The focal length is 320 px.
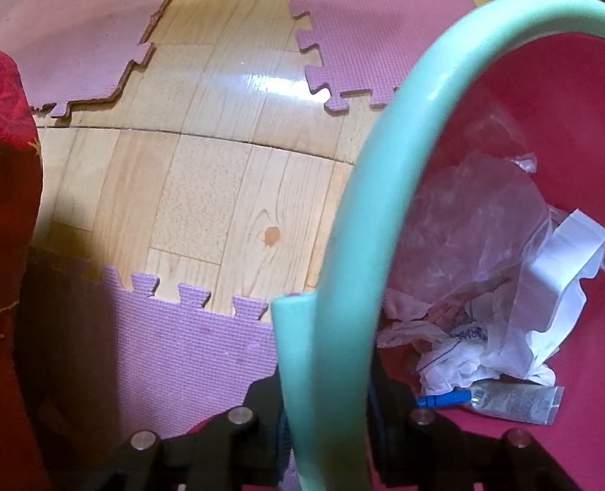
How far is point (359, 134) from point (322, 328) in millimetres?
284

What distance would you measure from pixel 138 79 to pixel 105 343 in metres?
0.318

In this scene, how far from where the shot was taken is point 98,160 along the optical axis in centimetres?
32.2

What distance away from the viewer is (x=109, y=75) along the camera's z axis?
1.034 ft

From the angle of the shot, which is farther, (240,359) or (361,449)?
(240,359)

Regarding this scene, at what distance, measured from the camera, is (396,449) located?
0.064m

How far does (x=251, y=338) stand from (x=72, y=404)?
286 millimetres

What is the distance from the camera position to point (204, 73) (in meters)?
0.321

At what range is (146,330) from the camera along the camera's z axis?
30.7cm

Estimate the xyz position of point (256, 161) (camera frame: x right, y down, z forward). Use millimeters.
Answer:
(-47, -84, 313)

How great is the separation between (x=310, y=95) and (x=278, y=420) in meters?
0.314

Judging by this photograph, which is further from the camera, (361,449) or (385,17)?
(385,17)

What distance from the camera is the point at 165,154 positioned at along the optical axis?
0.318 m

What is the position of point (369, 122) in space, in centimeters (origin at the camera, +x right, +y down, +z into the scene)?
(6.7, -12.8, 31.1)

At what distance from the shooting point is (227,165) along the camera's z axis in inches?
12.36

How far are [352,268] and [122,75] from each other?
0.411 meters

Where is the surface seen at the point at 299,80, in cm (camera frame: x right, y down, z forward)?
(-0.6, -17.8, 31.5)

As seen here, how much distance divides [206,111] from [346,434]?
0.338 meters

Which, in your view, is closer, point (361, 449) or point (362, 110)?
point (361, 449)

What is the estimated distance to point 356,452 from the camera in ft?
0.213

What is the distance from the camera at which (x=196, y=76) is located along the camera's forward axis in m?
0.321
